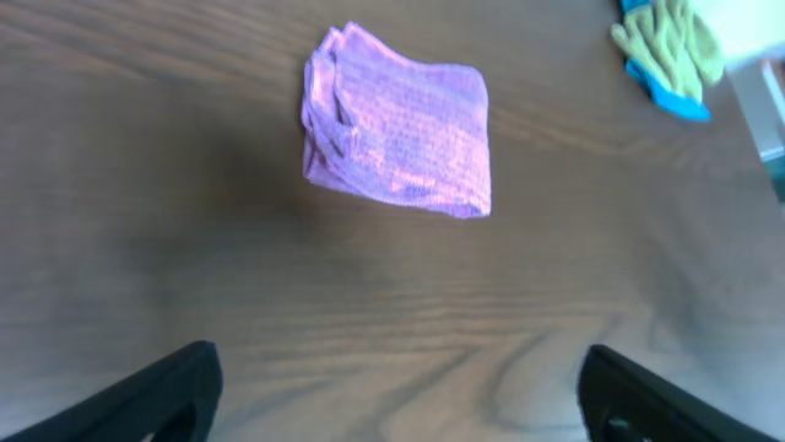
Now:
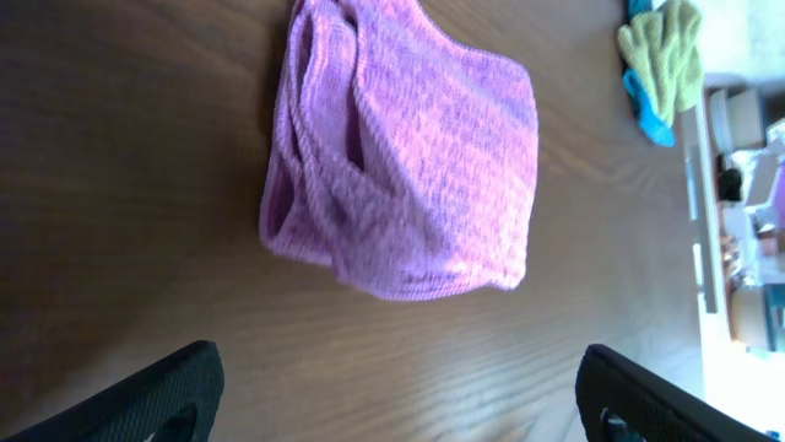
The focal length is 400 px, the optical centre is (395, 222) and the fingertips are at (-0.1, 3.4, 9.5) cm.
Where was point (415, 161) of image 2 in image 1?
[378, 122]
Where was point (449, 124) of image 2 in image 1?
[400, 102]
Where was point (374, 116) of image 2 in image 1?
[345, 99]
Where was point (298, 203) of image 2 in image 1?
[317, 150]
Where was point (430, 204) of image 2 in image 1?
[390, 144]
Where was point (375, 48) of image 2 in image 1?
[346, 69]
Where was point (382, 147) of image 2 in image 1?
[349, 112]
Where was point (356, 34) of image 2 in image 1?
[335, 64]
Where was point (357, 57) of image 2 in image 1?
[335, 74]
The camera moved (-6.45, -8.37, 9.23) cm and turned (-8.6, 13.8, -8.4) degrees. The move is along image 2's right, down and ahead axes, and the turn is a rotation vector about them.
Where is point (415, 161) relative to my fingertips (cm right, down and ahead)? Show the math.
In image 1: (378, 122)
Lens distortion: small
With the camera's turn undone = (378, 122) rotated by (8.6, -13.8, 8.4) degrees = (296, 41)
Disparity in y = 41 - 161 = -120 px
Pixels from centre = 41 - 222 = -181 px
Depth = (focal length * move down - pixels from centre * move ahead) / disparity = (400 * (-8.37) - (-181) * 9.23) / (-120) = (-3348 - (-1670.63)) / (-120) = -1677.37 / (-120) = 14.0 cm
Right of the camera = (x - centre x) * depth / focal length = (415 - 395) * 14.0 / 400 = 0.7 cm
Down from the camera = (y - centre y) * depth / focal length = (161 - 222) * 14.0 / 400 = -2.1 cm
From the fingertips = (right, down, depth) - fingertips = (0.7, -2.1, 14.0) - (-0.1, 3.4, 9.5) = (0.8, -5.5, 4.5) cm
Would closing now pinch that exact spot? no
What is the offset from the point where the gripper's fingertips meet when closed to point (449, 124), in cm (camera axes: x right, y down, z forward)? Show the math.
In image 1: (400, 102)
Lens distortion: small
With the camera's turn undone = (400, 102) rotated by (8.6, -13.8, 8.4) degrees = (323, 24)
Disparity in x = 323 - 449 = -126 px
Pixels from centre = 323 - 395 = -72 px
Depth = (focal length * move right - pixels from centre * move ahead) / disparity = (400 * (-6.45) - (-72) * 9.23) / (-126) = (-2580 - (-664.56)) / (-126) = -1915.44 / (-126) = 15.2 cm
Right of the camera = (x - centre x) * depth / focal length = (449 - 395) * 15.2 / 400 = 2.1 cm
Down from the camera = (y - centre y) * depth / focal length = (124 - 222) * 15.2 / 400 = -3.7 cm
From the fingertips = (right, down, depth) - fingertips = (2.1, -3.7, 15.2) - (-0.1, 3.4, 9.5) = (2.2, -7.1, 5.7) cm
Would closing now pinch that exact spot? no
